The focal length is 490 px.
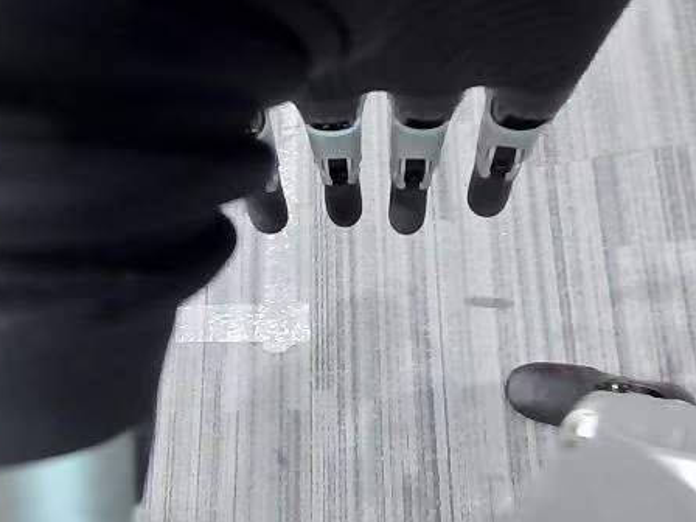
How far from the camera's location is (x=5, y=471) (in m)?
0.092

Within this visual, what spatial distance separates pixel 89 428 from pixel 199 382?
661mm

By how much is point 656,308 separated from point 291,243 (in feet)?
1.418

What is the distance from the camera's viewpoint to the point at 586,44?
81mm

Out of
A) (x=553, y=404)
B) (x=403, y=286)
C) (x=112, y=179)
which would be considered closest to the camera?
(x=112, y=179)

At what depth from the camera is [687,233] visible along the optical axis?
0.523 meters

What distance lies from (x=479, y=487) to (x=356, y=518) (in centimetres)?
15.5

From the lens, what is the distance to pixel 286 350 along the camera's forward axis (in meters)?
0.654

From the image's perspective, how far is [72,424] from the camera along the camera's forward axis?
0.262 ft

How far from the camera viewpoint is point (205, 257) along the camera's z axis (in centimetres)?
6.7

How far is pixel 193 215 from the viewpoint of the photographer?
6.0 centimetres

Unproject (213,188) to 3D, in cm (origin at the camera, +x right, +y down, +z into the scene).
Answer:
(-1.6, -0.9, 6.0)

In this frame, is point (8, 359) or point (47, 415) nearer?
point (8, 359)

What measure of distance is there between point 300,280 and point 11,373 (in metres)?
0.595

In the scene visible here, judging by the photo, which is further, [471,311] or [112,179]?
[471,311]

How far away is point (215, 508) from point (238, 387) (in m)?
0.161

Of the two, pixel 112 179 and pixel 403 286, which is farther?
pixel 403 286

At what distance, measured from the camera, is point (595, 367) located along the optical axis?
0.534m

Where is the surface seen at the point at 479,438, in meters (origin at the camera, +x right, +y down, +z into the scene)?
(0.147, 0.199, 0.561)

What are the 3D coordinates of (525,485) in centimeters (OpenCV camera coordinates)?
(19.1, 24.1, 54.0)

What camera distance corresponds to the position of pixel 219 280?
698mm

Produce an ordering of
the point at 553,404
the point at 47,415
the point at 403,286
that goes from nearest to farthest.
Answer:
the point at 47,415, the point at 553,404, the point at 403,286

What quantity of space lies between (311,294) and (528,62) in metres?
0.578
